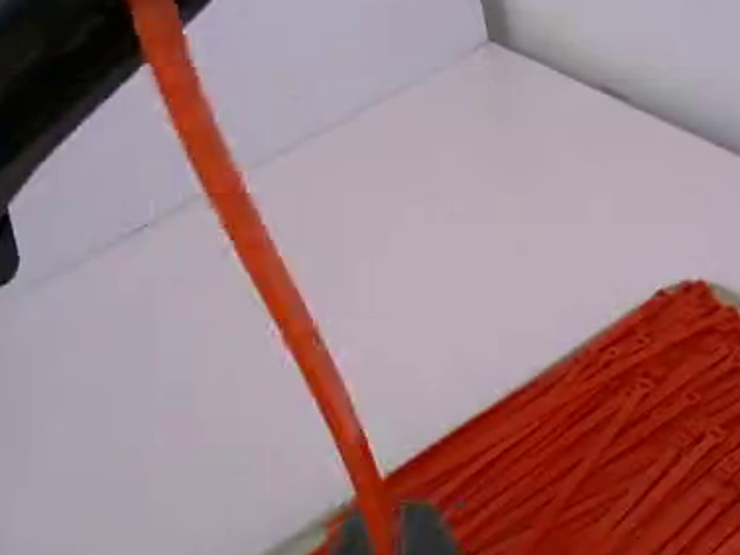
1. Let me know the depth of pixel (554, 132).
70.1 centimetres.
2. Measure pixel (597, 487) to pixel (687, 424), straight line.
6.5 centimetres.
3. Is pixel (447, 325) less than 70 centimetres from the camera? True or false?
True.
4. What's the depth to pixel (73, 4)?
6.6 centimetres.
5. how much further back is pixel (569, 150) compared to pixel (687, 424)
24.0 centimetres.
